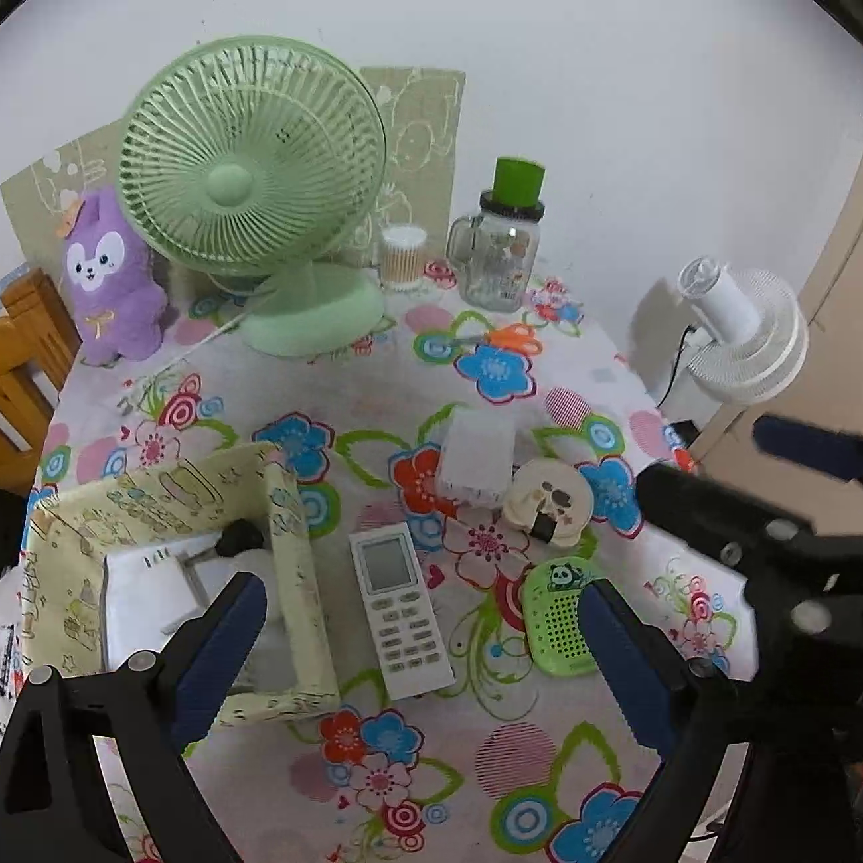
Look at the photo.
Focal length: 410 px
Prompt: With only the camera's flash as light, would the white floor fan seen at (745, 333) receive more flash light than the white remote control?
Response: No.

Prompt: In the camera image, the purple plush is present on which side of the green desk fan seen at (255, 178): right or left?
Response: Left.

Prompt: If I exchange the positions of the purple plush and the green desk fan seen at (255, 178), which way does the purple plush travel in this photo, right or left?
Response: Right.

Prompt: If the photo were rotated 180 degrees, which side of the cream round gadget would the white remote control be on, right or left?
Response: Right.

